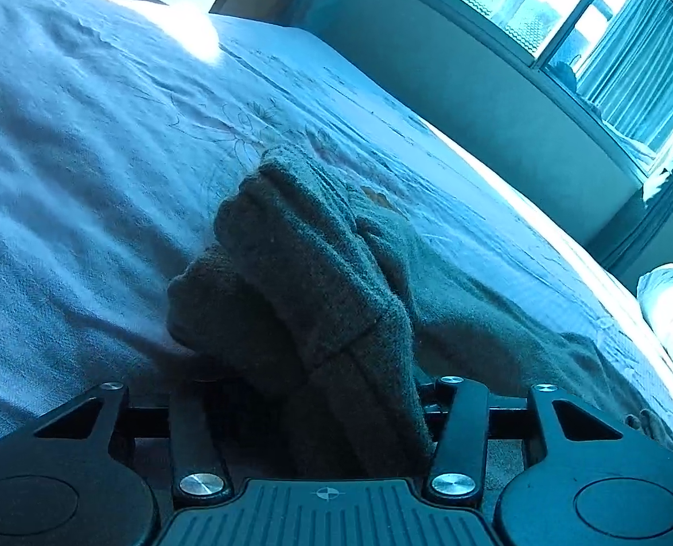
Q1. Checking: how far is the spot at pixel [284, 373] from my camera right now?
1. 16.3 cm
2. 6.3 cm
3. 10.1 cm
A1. 3

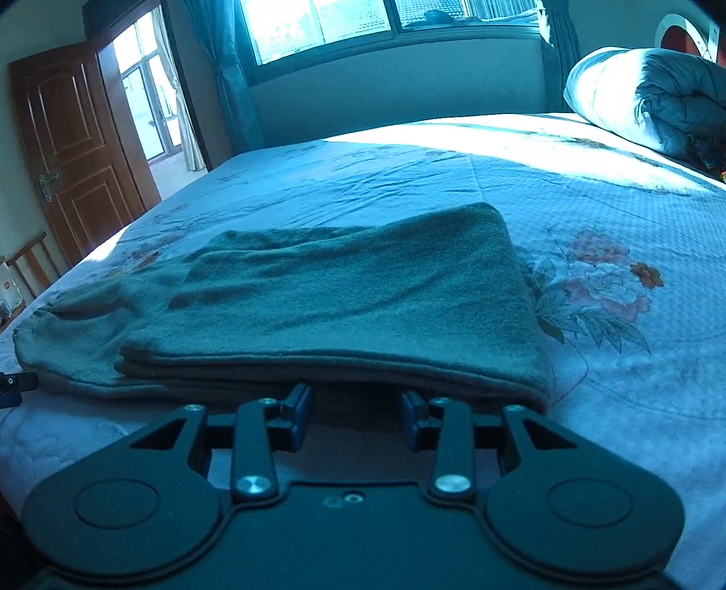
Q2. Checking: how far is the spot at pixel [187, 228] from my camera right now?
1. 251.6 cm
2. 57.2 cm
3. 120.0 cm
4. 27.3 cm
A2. 2

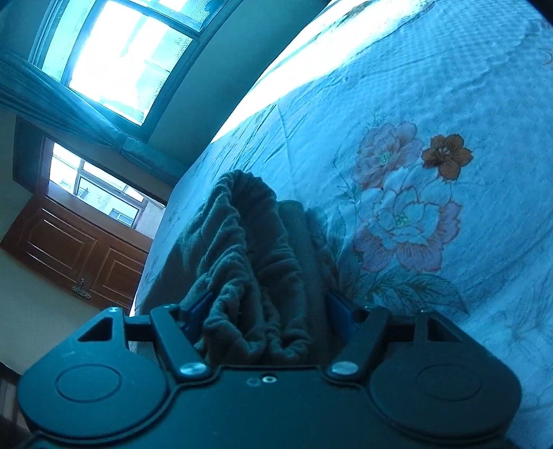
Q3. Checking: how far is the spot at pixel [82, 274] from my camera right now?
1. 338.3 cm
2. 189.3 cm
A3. 2

